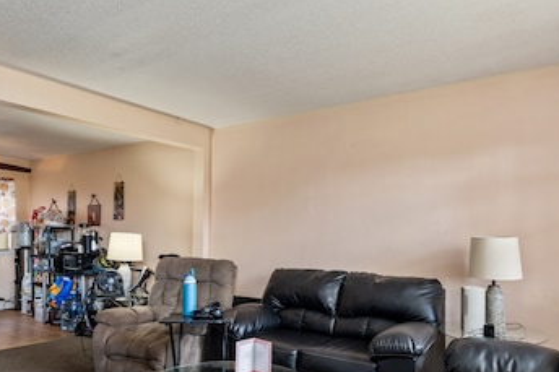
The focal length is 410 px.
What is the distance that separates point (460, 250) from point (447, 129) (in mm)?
1033

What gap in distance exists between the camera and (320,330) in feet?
10.3

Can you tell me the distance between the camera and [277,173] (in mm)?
4518

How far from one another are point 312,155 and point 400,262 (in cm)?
143

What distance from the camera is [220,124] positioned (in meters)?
4.98

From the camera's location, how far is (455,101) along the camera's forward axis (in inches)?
134

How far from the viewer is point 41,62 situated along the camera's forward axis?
134 inches

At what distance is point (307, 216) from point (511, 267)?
210 cm

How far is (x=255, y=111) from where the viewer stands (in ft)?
14.5

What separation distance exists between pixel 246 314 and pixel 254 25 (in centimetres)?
200

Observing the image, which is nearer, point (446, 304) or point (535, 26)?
point (535, 26)

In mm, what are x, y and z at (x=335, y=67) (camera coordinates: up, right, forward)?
(874, 450, 3231)

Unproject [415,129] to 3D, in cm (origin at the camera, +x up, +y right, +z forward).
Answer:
(48, 122, 360)

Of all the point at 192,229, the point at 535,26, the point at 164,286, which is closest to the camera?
the point at 535,26

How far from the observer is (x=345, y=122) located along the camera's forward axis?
406cm

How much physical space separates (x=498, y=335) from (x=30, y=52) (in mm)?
3772

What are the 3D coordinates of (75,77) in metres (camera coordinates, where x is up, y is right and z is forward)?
(0.85, -1.63, 3.69)

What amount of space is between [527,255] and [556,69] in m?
1.40

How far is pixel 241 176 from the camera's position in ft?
15.9

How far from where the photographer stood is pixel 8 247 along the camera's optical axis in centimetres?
698

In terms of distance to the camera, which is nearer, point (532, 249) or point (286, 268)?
point (532, 249)

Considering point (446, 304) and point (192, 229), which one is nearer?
point (446, 304)

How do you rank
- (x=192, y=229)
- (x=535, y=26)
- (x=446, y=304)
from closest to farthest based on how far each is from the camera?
(x=535, y=26)
(x=446, y=304)
(x=192, y=229)
